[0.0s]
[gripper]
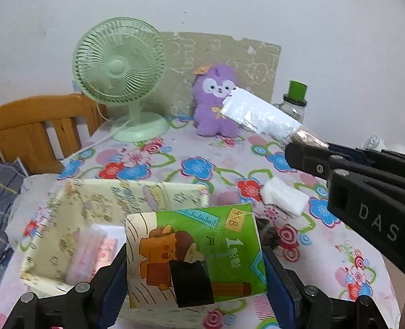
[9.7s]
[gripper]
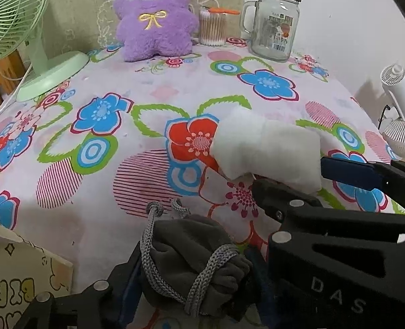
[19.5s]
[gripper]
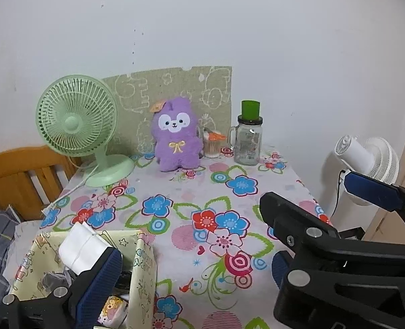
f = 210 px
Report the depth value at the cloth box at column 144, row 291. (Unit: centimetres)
21.5

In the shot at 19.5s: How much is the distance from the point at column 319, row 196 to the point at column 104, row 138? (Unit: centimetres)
95.1

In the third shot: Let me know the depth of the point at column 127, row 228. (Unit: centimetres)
40.0

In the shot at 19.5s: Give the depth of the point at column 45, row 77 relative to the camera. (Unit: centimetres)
51.9

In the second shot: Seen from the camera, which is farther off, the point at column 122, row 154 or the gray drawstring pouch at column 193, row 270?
point at column 122, row 154

